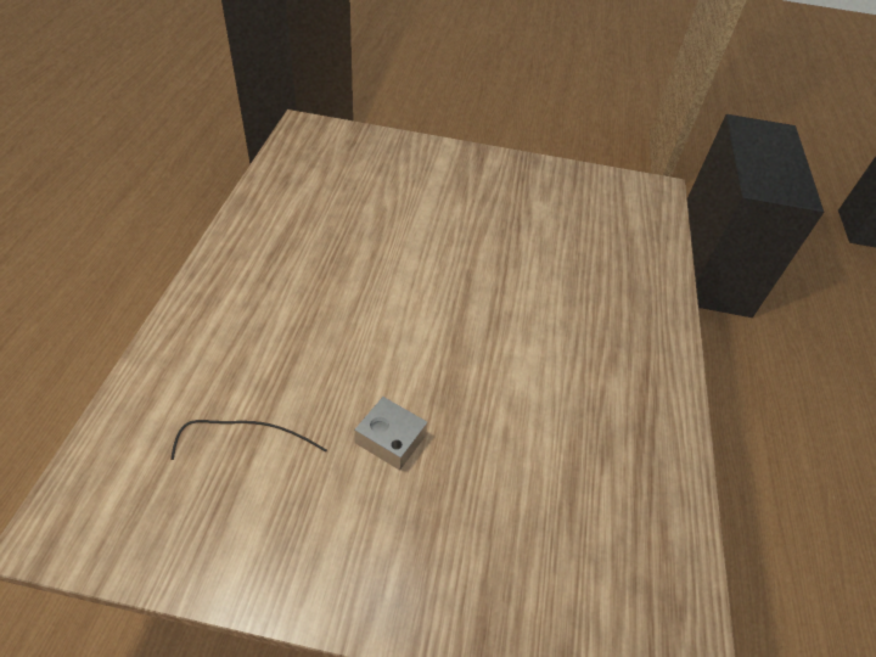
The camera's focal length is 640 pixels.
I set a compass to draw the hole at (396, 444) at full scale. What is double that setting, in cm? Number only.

2.0

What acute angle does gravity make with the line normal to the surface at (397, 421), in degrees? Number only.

0

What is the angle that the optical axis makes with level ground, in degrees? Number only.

49

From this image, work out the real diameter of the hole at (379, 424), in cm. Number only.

3.4

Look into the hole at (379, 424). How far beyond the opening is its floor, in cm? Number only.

1.4

